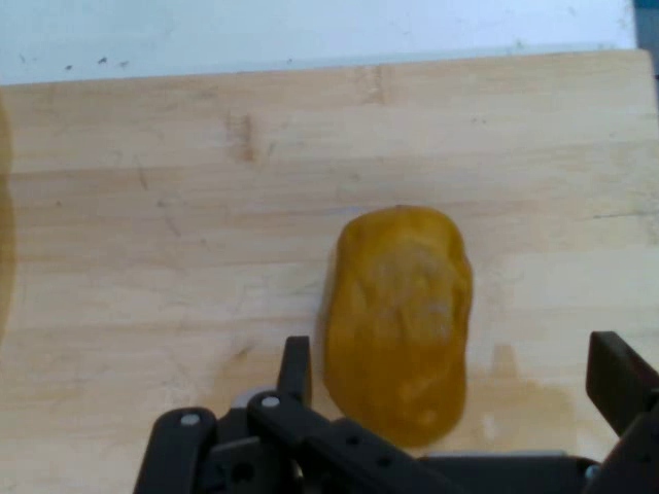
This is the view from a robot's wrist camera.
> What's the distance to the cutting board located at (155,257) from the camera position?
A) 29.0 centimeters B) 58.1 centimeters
A) 29.0 centimeters
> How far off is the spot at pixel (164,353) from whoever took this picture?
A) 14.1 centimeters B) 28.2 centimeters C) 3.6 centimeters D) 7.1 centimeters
B) 28.2 centimeters
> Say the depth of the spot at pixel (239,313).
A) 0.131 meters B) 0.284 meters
B) 0.284 meters
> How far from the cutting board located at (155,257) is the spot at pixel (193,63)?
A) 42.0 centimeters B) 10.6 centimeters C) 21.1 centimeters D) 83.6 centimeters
B) 10.6 centimeters
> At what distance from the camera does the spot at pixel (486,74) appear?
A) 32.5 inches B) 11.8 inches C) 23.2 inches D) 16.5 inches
B) 11.8 inches
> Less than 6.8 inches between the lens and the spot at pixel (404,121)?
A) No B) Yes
A) No
